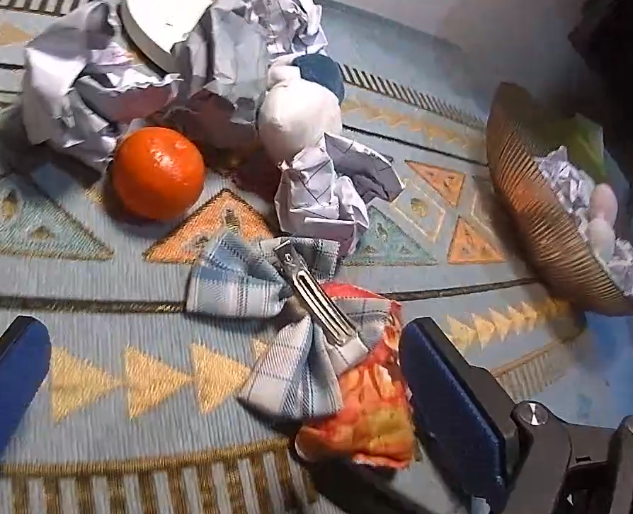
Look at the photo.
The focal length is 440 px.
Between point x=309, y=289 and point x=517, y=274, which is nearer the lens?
point x=309, y=289

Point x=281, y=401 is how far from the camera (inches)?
6.2 inches

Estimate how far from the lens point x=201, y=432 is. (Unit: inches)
5.7 inches

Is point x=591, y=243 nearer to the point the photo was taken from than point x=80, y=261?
no

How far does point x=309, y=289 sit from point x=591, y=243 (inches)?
12.3 inches

